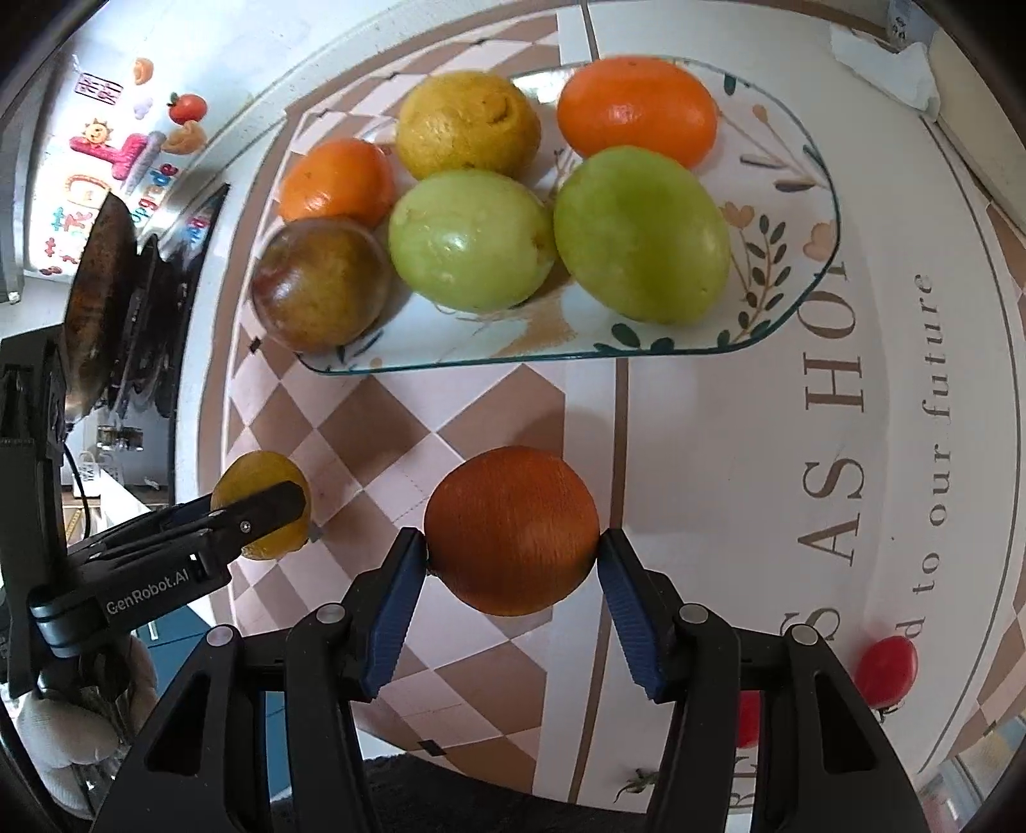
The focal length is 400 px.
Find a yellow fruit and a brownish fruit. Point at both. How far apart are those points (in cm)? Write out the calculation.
Yellow fruit: at (461, 120), depth ≈ 11.3 cm
Brownish fruit: at (511, 525), depth ≈ 9.3 cm
Offset in the image plane ≈ 14.1 cm
Depth offset = 11.3 − 9.3 = 2.0 cm
Total distance = √(offset in the image plane² + depth offset²) = √(14.1² + 2.0²) = 14.2 cm
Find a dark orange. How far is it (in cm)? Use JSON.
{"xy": [614, 108], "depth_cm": 9.9}
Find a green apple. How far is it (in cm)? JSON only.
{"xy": [642, 235], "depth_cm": 9.3}
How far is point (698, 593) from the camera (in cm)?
13.2
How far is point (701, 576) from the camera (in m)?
0.132
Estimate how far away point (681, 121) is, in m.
0.094
